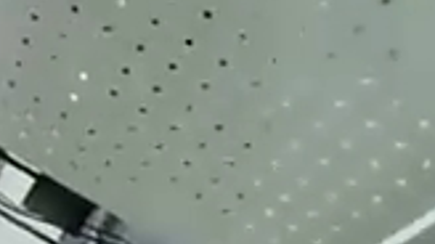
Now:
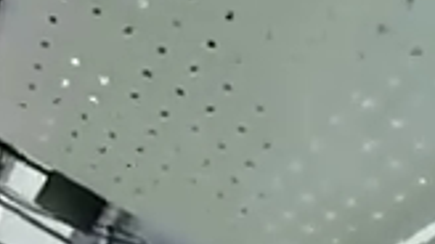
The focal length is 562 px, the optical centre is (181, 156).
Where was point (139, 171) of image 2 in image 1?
[119, 169]
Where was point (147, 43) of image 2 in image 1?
[126, 41]
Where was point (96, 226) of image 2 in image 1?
[84, 228]
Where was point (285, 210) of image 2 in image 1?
[265, 210]
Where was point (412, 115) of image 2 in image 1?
[391, 114]
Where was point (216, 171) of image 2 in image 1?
[196, 170]
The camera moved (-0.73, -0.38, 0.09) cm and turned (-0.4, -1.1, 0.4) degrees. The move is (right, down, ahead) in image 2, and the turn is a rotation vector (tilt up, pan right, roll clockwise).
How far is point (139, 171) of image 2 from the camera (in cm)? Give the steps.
Match in image 1: (119, 169)
Lens distortion: small
Without the rotation = (119, 169) rotated by (0.4, 1.1, -0.4) degrees = (130, 165)
Shift in x = 130 - 139 = -9 px, too small to triangulate
Depth by eye ~ 47.6 cm
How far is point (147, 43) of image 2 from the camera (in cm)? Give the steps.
Match in image 1: (126, 41)
Lens distortion: small
Without the rotation = (126, 41) rotated by (0.4, 1.1, -0.4) degrees = (136, 37)
Shift in x = 136 - 147 = -11 px
Pixels from centre = 136 - 181 = -45 px
Depth = (focal length * move right - pixels from centre * move ahead) / shift = (562 * (-0.73) - (-45) * 0.09) / (-11) = (-410.26 - (-4.05)) / (-11) = -406.21 / (-11) = 36.9 cm
